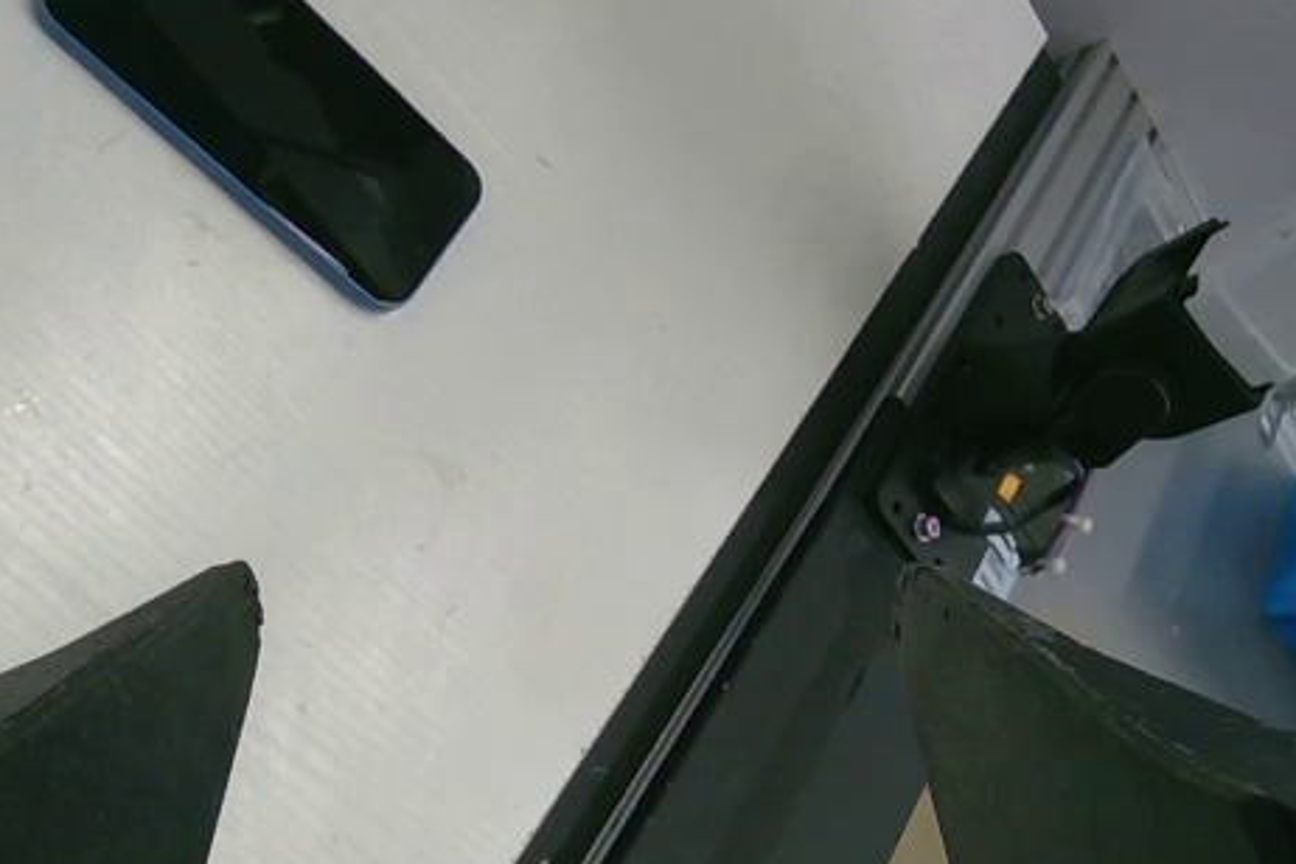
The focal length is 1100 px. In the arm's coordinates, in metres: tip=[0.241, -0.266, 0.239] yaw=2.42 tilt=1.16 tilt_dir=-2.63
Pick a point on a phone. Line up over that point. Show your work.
Phone: pixel (166, 4)
Where the gripper would land: (122, 618)
Gap right in the picture ≈ -0.003 m
Gap up in the picture ≈ 0.192 m
Picture right, in the arm's axes = (cos(yaw), sin(yaw)) = (cos(2.42), sin(2.42)) = (-0.751, 0.661)
Picture up, in the arm's axes = (-sin(yaw), cos(yaw)) = (-0.661, -0.751)
Move = gap right · picture right + gap up · picture up = -0.003 · (-0.751, 0.661) + 0.192 · (-0.661, -0.751) = (-0.125, -0.146) m
Target = tip + move = (0.241, -0.266) + (-0.125, -0.146) = (0.116, -0.412) m
Distance to move = √((-0.125)² + (-0.146)²) = 0.192 m
Lined up already (within 0.02 m)? 0.192 ≥ 0.02, so no
